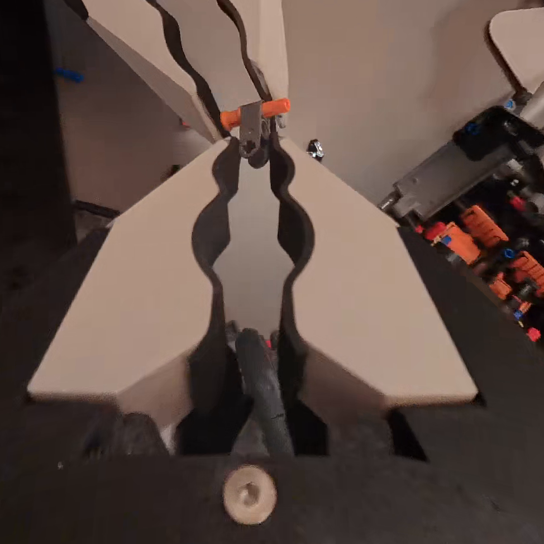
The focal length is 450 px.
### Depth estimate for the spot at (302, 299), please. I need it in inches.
The camera is 3.2 inches from the spot at (302, 299).

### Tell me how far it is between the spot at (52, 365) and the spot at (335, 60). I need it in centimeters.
Best guess: 29.1 centimeters.

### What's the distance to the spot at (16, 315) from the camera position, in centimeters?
About 7.6 centimeters.

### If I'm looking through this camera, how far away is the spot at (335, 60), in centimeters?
That's 29.7 centimeters.

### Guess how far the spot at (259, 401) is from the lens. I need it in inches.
Close to 7.9 inches.

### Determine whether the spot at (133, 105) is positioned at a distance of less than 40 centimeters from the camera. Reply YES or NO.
YES.

